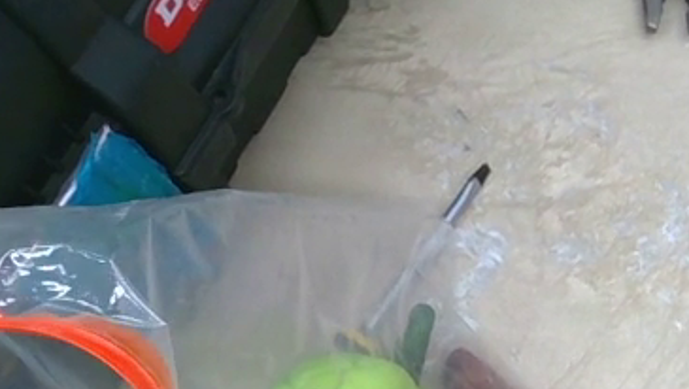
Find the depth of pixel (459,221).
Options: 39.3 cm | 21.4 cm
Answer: 39.3 cm
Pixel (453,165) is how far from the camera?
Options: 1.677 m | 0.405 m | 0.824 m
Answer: 0.405 m
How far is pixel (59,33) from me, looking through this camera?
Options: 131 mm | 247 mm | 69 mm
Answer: 247 mm
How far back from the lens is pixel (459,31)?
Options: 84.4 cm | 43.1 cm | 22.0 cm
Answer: 43.1 cm
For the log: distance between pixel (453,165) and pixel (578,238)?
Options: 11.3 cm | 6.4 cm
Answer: 6.4 cm
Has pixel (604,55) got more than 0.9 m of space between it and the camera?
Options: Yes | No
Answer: No
